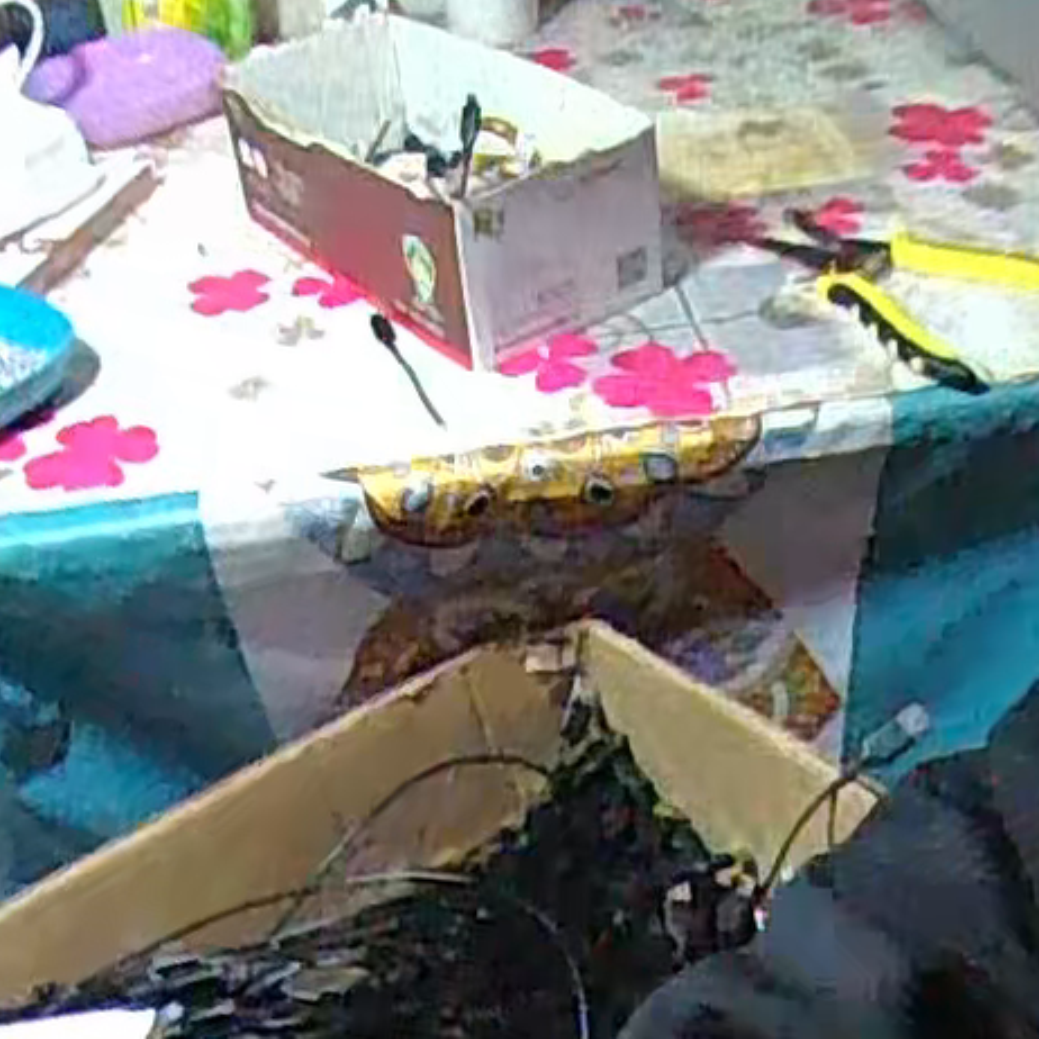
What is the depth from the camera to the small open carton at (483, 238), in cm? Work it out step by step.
Edge pixels: (223, 75), (661, 291)
Physical size across the view ~ 27.0 cm
Size in the image = sqrt((661 - 223)**2 + (291 - 75)**2) = 488 px
Focal length ~ 1520 px
Depth = focal length * physical size / size in the image = 1520 * 27.0 / 488 = 84.1 cm
